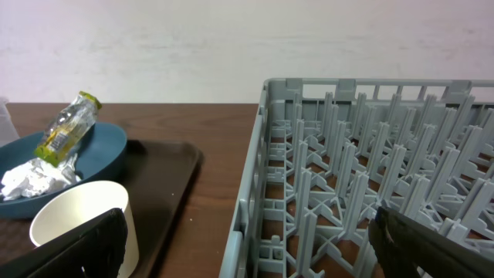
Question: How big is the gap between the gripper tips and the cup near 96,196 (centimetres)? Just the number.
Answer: 20.6

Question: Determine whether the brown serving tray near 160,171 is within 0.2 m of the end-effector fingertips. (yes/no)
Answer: No

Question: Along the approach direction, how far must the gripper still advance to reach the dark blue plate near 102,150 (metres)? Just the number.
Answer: 0.306

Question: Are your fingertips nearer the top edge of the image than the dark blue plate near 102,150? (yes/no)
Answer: No

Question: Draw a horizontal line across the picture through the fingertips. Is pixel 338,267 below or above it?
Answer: Below

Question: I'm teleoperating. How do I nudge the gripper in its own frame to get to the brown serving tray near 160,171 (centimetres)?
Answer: 13.5 left / 13.9 down / 26.3 forward

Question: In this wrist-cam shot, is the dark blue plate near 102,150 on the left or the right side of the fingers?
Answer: left

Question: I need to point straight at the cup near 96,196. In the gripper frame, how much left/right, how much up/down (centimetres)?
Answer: 14.4 left / 8.1 down

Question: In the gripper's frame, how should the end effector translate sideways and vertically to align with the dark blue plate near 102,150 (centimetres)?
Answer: 24.7 left / 12.7 down

